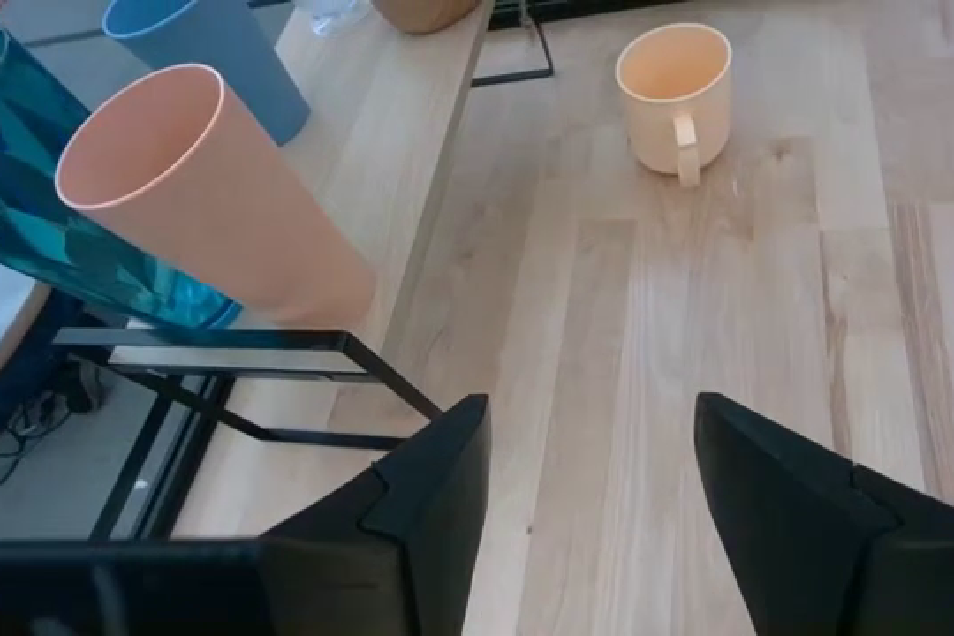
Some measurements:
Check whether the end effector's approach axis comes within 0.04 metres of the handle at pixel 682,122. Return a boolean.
false
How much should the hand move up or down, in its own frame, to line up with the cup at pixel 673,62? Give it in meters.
0.097 up
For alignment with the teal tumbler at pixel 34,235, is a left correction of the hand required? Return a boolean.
true
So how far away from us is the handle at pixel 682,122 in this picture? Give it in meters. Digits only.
0.414
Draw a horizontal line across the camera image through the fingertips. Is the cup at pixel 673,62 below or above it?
above
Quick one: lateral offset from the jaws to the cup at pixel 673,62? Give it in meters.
0.095 right
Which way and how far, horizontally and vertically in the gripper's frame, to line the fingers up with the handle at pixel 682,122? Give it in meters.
0.090 right, 0.051 up
